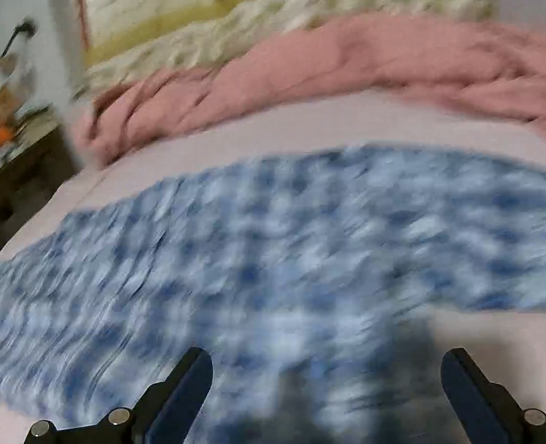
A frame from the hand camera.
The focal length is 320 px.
What distance is there between point x=100, y=151 and point x=169, y=341? In metres, please. Round it. Just the number.
=> 0.84
What's the spatial distance between point x=124, y=51 and point x=534, y=350? In metres, please. Round it. Just the number.
=> 1.37
How much distance lies between point x=369, y=157 and point x=241, y=283, point to point? In metres, please. Round it. Just the number.
=> 0.22
